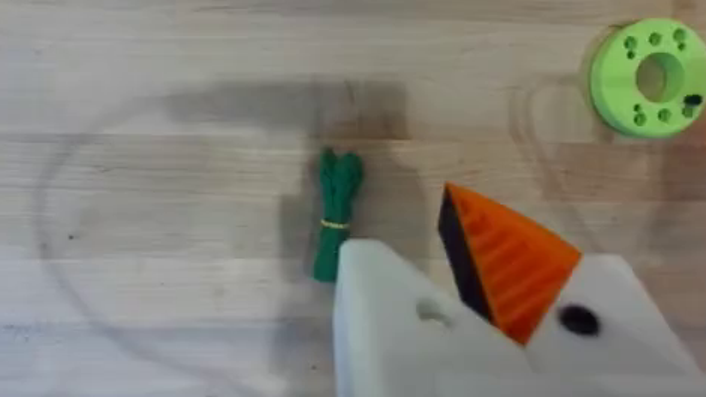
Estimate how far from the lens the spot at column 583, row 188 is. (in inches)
Estimated at 17.5 inches.
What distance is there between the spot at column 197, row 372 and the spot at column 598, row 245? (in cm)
Approximately 32.9 centimetres.
